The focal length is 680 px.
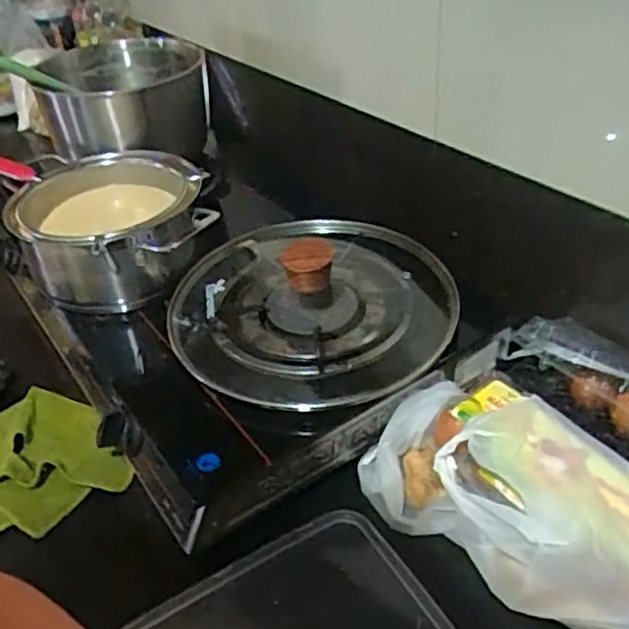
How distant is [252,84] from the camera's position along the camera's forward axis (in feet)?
3.515

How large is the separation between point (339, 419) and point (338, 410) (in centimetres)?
1.0

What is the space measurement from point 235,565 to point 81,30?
3.915 ft

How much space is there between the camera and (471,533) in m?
0.542

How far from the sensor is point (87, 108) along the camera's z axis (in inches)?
33.25

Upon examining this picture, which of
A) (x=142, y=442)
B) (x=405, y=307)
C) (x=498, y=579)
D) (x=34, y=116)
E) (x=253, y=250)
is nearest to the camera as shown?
(x=498, y=579)

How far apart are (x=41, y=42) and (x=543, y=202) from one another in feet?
3.895

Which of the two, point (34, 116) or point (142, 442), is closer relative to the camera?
point (142, 442)

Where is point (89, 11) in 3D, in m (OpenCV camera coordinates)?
(-0.440, -0.592, 1.328)

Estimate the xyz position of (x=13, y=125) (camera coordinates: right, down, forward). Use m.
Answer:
(-0.649, -0.407, 1.464)

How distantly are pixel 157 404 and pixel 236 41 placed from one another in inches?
22.92

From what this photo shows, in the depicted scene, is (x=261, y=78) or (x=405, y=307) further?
(x=261, y=78)

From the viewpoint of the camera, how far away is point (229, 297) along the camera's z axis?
67.4 cm

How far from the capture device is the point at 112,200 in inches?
32.60

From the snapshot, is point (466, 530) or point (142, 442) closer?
point (466, 530)

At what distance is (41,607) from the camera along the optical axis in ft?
1.082

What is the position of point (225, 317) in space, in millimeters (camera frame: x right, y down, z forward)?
(-90, 3, 687)

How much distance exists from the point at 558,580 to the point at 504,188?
15.44 inches

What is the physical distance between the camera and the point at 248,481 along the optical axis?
0.551 meters

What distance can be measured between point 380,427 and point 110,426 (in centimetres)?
24.7

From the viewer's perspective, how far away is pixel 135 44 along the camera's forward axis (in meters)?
0.997

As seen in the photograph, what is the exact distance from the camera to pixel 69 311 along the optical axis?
73.7 centimetres

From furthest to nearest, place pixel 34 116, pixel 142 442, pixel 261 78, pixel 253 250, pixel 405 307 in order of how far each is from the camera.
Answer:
pixel 34 116 → pixel 261 78 → pixel 253 250 → pixel 405 307 → pixel 142 442
